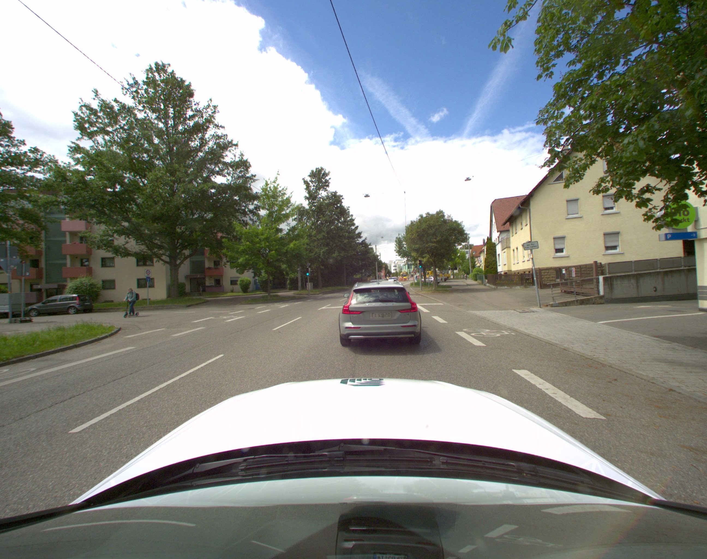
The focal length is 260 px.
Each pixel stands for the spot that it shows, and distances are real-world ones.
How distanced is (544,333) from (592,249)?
64.9 feet

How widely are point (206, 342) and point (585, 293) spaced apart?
18652 mm

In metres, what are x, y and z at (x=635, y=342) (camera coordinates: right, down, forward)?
(6.19, 1.42, 5.91)

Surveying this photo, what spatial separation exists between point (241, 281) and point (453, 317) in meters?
34.6

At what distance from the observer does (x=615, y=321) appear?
7902 millimetres

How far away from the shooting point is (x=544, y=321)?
878cm

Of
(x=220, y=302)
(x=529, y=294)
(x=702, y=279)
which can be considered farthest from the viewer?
(x=220, y=302)

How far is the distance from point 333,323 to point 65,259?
40849 millimetres

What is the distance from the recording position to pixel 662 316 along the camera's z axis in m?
8.29

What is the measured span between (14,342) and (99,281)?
3321 centimetres

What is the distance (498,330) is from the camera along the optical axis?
7597mm

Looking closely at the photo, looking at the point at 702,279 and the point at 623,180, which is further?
the point at 702,279

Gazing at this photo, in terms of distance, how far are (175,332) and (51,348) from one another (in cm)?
302

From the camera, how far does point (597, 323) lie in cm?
795

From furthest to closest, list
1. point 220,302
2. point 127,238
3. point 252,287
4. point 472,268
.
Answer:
point 472,268 → point 252,287 → point 127,238 → point 220,302

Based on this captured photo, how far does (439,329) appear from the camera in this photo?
305 inches

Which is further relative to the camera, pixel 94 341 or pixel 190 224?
pixel 190 224

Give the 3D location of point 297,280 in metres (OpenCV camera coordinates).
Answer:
(-10.19, 0.39, 44.06)

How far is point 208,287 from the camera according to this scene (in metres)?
39.2

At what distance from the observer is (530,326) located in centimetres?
801

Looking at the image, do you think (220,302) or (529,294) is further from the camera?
(220,302)

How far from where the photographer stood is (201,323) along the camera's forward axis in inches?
461

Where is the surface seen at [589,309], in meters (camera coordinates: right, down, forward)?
(8.88, 1.21, 10.18)
